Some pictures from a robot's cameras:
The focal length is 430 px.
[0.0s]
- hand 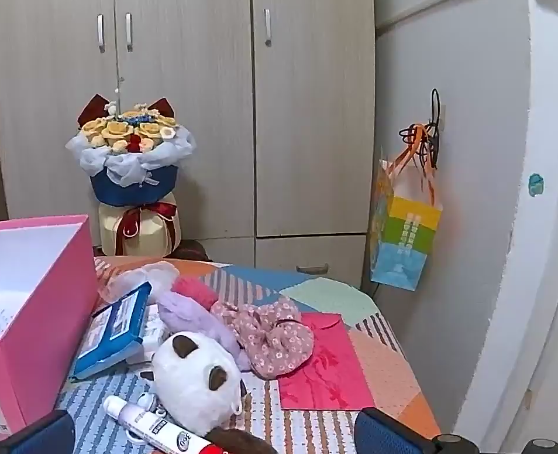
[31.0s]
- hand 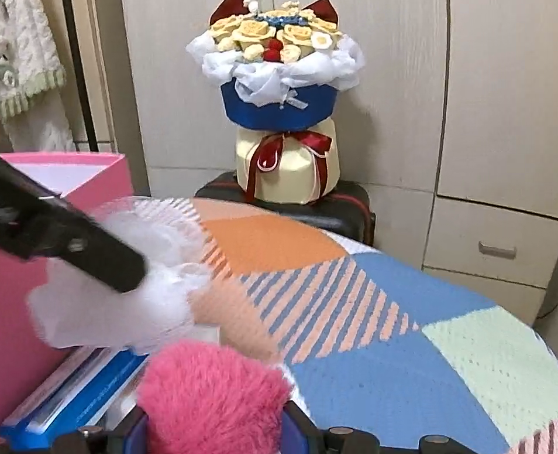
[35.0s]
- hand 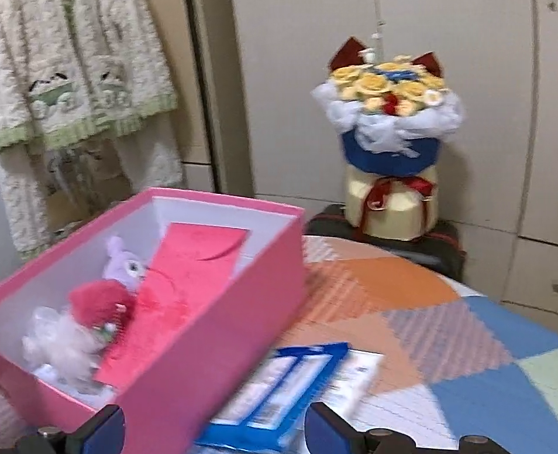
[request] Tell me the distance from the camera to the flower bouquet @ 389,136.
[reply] 72.8 centimeters
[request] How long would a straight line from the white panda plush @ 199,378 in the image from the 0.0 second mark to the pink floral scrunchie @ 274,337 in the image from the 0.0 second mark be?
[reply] 11.3 centimeters
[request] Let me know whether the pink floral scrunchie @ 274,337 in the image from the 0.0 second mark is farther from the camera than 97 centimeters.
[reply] No
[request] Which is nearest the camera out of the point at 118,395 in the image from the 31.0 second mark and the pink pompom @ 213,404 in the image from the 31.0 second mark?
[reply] The pink pompom @ 213,404 in the image from the 31.0 second mark
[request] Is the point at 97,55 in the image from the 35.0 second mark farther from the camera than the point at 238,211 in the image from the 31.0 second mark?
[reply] Yes
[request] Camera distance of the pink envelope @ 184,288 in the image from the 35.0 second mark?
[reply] 38.7 centimeters
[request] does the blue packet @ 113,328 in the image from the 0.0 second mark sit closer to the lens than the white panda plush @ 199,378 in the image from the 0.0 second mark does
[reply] No
